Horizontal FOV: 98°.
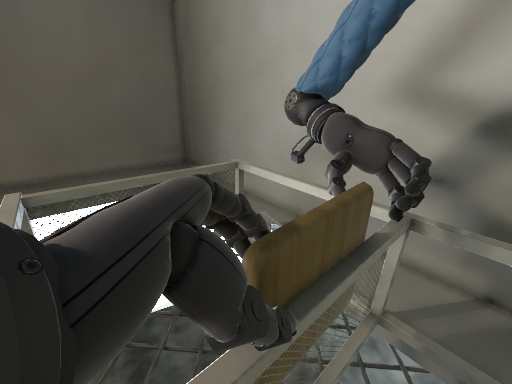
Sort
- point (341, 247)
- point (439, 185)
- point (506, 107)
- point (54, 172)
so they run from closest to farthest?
point (341, 247)
point (506, 107)
point (439, 185)
point (54, 172)

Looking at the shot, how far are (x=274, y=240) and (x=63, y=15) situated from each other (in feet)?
4.835

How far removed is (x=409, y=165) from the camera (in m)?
0.273

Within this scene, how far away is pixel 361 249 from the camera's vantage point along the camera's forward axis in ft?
0.902

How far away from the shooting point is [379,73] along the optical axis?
58.4cm

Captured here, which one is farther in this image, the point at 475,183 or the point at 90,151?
the point at 90,151

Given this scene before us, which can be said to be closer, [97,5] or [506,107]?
[506,107]

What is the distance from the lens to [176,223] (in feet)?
0.285

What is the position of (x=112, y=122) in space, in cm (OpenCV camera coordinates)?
(-80.0, -38.7, 124.2)

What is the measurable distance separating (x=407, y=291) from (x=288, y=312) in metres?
0.557

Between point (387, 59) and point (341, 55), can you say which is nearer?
point (341, 55)

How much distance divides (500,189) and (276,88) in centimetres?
69.8

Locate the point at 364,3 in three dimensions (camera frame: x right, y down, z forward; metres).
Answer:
(0.139, -0.241, 0.285)

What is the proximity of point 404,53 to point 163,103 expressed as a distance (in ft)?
4.204

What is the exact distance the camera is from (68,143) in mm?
1144

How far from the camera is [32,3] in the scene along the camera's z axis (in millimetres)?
937

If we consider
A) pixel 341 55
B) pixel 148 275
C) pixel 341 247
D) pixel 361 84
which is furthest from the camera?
pixel 361 84

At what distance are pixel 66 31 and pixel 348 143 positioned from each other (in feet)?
4.577

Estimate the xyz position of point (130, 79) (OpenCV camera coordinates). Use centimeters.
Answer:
(-69.8, -62.6, 123.9)

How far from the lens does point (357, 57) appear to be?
32.0 centimetres

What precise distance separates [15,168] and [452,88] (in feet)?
5.440

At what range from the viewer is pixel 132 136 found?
4.354 feet

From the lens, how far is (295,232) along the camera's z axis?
178mm
